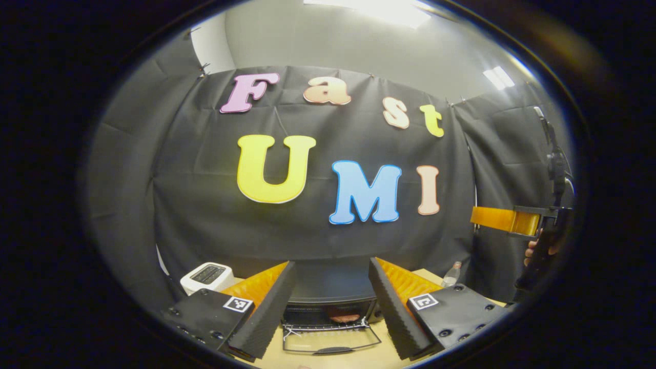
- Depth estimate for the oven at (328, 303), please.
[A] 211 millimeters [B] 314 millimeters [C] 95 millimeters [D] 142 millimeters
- [B] 314 millimeters
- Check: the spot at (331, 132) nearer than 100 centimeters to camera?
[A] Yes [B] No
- [A] Yes
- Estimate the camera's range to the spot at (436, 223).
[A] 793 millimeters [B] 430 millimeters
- [A] 793 millimeters
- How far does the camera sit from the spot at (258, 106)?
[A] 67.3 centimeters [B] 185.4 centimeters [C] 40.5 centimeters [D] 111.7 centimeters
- [A] 67.3 centimeters
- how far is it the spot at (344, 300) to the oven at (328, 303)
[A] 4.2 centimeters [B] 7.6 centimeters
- [A] 4.2 centimeters
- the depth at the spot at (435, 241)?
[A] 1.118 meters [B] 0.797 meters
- [B] 0.797 meters
